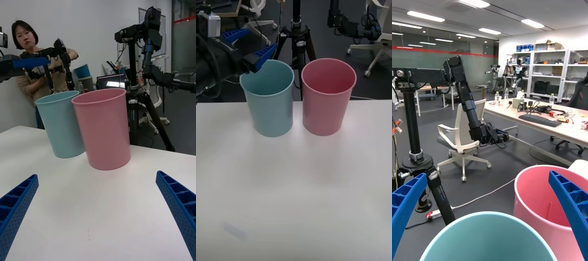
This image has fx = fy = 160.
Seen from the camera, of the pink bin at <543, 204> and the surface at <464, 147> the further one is the surface at <464, 147>.
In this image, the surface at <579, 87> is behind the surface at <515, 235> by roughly 7.7 feet.
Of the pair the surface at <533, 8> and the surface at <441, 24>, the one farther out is the surface at <441, 24>.
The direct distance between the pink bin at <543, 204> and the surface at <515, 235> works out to 0.6 feet.
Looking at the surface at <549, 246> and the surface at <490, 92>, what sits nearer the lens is the surface at <549, 246>.
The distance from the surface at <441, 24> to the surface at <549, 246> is 24.3 feet.
